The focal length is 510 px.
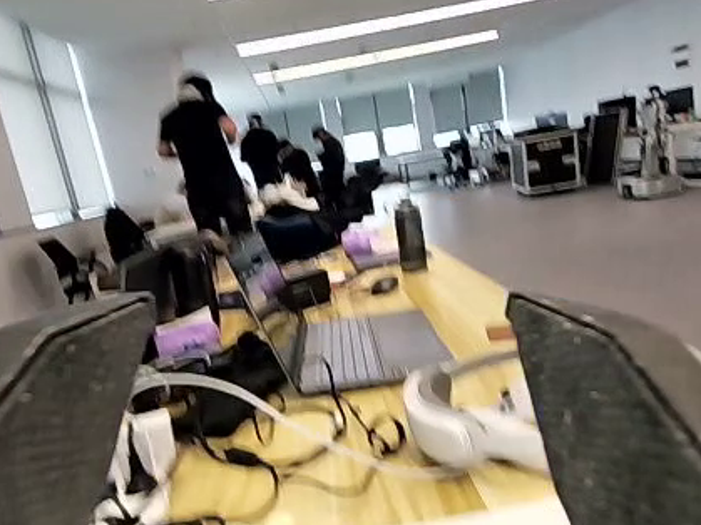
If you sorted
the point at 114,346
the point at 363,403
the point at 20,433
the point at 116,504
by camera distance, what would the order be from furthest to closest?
the point at 363,403
the point at 116,504
the point at 114,346
the point at 20,433

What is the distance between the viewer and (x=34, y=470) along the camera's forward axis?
64mm

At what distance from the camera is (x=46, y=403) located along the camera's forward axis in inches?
2.61

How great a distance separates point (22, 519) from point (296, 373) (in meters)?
0.720

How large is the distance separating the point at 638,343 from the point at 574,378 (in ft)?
0.038

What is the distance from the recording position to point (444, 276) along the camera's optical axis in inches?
49.92

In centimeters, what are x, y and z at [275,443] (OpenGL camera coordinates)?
(-9.3, -22.3, -61.5)

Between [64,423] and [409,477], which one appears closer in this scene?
[64,423]

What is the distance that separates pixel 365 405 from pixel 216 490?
22.1cm

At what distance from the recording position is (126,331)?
0.286 ft

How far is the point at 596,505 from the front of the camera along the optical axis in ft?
0.239

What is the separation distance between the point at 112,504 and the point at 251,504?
5.24 inches

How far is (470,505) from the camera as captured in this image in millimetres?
467

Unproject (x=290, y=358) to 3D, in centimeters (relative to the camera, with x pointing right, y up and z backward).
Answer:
(-9.8, -15.6, -81.4)

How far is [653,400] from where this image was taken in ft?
0.201

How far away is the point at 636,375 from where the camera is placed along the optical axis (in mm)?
65

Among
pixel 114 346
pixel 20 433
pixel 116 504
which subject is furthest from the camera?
pixel 116 504

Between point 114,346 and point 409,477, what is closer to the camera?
point 114,346

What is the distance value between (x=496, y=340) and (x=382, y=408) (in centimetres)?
26.8

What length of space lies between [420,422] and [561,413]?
456 millimetres

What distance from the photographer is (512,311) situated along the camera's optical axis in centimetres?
9.9

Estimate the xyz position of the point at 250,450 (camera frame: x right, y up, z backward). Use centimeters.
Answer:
(-12.2, -22.9, -60.9)
